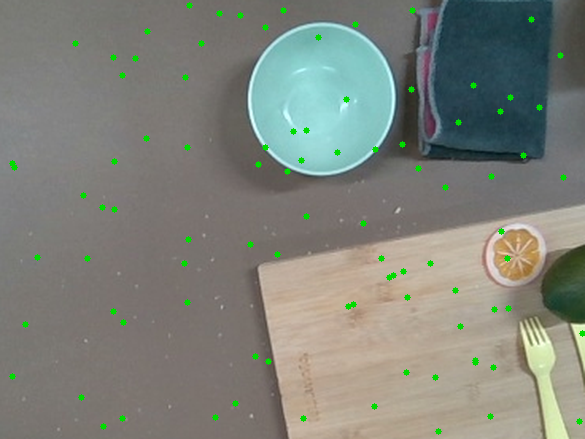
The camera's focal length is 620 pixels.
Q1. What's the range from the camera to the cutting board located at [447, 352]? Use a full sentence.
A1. The cutting board located at [447, 352] has a depth from the camera of 57.3 cm.

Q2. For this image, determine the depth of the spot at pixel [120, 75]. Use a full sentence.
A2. The camera is separated from the spot at pixel [120, 75] by 54.8 cm.

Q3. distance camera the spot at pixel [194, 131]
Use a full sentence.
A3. The spot at pixel [194, 131] sits 55.6 cm from the camera.

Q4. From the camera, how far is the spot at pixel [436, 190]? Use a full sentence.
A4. The spot at pixel [436, 190] sits 58.0 cm from the camera.

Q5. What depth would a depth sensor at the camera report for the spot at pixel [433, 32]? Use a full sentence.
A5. Relative to the camera, the spot at pixel [433, 32] sits at a depth of 55.6 cm.

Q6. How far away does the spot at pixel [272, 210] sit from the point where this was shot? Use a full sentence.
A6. In camera coordinates, the spot at pixel [272, 210] has a depth of 56.6 cm.

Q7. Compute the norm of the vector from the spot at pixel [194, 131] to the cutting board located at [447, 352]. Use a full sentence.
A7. The distance from the spot at pixel [194, 131] to the cutting board located at [447, 352] is 30.7 cm.

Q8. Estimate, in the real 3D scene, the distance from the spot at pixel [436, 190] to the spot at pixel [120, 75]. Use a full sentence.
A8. In the real scene, the spot at pixel [436, 190] and the spot at pixel [120, 75] are separated by 30.2 cm, point to point.

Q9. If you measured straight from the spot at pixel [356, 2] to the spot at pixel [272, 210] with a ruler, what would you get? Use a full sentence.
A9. From the spot at pixel [356, 2] to the spot at pixel [272, 210] it is 19.5 cm.

